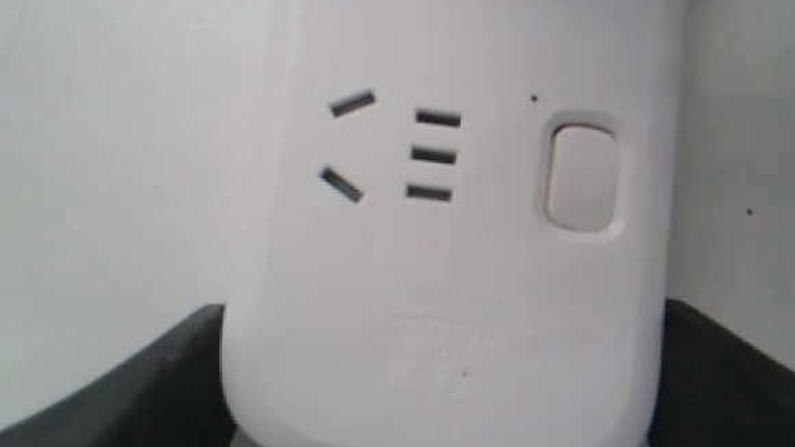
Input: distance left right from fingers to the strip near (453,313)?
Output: 0.1 cm to the right, more or less.
